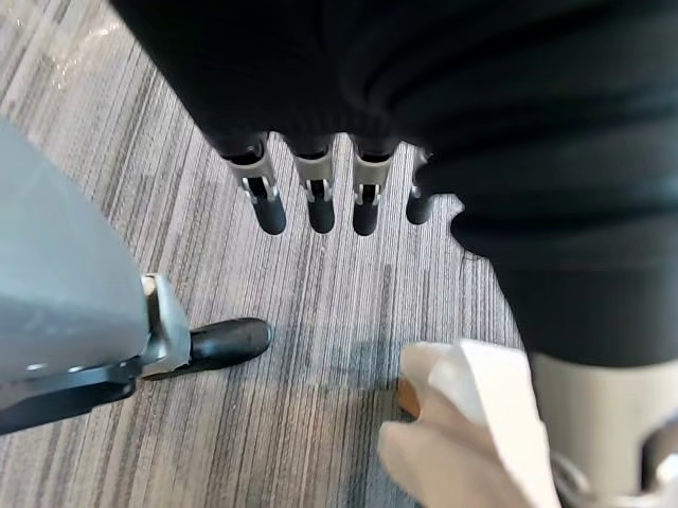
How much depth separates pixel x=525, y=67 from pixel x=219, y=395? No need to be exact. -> 450 millimetres
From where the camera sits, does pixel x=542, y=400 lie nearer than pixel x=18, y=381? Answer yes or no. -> Yes
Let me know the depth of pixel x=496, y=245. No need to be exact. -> 65 millimetres
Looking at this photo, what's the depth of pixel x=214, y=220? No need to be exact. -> 568 millimetres
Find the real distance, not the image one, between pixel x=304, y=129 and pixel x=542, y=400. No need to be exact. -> 93 millimetres
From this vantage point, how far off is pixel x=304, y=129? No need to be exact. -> 86 millimetres
